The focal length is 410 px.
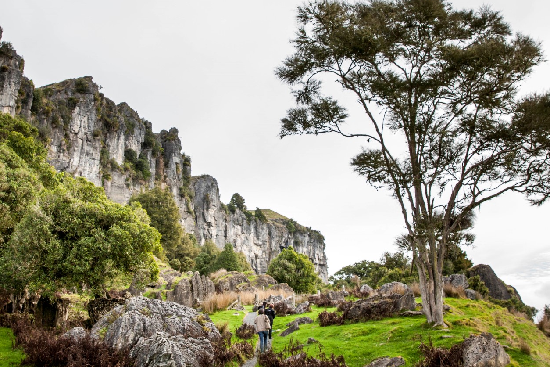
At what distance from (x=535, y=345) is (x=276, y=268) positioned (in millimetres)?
26145

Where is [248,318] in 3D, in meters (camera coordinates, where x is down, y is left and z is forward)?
(7.47, 1.58, 22.57)

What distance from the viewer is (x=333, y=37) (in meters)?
17.4

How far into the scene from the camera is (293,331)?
19474mm

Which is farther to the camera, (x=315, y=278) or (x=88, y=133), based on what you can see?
(x=88, y=133)

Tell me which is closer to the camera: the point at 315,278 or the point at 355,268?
the point at 315,278

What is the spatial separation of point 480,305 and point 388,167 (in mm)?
8983

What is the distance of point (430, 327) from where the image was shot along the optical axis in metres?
15.4

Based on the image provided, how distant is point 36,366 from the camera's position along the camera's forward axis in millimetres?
11573

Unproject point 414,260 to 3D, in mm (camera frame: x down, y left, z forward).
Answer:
(3134, -5601, 17649)

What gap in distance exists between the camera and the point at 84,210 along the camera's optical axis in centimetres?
1759

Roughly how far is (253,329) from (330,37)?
1357 cm

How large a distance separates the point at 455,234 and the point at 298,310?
1145cm

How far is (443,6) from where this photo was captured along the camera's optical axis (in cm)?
1755

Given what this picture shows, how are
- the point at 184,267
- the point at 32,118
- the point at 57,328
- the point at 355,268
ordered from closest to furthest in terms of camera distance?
the point at 57,328 → the point at 184,267 → the point at 32,118 → the point at 355,268

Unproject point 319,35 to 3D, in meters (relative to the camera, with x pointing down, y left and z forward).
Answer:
(-6.47, -1.84, 18.15)

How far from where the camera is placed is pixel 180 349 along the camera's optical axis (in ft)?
37.4

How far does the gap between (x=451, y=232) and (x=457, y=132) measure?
4.16 meters

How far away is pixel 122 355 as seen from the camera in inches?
434

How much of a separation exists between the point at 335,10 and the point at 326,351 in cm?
1358

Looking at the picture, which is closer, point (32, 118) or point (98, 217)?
point (98, 217)

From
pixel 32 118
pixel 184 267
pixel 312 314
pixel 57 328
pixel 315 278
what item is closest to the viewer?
pixel 57 328

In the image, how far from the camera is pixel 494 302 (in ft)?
95.2
